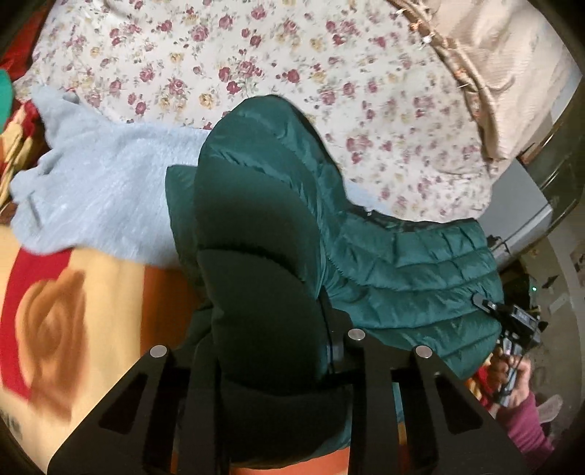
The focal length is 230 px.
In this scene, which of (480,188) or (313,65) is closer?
(313,65)

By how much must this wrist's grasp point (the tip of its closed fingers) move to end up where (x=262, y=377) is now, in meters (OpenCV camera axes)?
(-0.009, 0.013, -0.064)

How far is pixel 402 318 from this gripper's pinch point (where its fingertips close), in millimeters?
123

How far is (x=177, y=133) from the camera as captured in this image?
256 mm

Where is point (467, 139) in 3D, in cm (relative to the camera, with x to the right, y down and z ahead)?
(52.4, -29.6, 46.3)

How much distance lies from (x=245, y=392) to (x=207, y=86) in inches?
14.75

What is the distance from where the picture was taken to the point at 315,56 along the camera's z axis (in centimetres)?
29.3

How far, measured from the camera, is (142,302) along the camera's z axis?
16.4 cm

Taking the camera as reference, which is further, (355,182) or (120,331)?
(355,182)

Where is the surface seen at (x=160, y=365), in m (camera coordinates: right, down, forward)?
(-0.046, 0.045, 0.061)

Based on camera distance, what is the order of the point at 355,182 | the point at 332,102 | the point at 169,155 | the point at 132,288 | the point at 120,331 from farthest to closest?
1. the point at 355,182
2. the point at 332,102
3. the point at 169,155
4. the point at 132,288
5. the point at 120,331

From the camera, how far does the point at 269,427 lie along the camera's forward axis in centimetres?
5.1

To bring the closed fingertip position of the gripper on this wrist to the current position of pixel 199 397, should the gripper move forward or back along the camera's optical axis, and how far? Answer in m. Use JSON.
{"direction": "back", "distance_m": 0.079}

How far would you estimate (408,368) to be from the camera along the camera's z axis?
6.2cm

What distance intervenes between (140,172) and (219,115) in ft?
0.497

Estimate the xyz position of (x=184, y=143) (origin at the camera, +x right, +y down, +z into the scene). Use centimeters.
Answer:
(-14.4, -13.1, 26.3)

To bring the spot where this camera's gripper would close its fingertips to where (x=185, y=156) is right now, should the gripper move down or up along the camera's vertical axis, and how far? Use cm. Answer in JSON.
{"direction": "up", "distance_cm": 14.6}

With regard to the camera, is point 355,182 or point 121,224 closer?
point 121,224

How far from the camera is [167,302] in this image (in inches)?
7.02

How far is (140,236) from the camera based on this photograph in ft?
0.628

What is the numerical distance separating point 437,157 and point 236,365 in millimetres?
665

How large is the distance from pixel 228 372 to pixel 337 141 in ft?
1.312

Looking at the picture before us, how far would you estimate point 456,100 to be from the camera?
1.270 feet

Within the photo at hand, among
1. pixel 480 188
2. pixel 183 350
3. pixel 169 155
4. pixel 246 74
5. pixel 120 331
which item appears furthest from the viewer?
pixel 480 188

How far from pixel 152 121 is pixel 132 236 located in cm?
20.0

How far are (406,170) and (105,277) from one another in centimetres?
58.8

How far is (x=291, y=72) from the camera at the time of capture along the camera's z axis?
299 mm
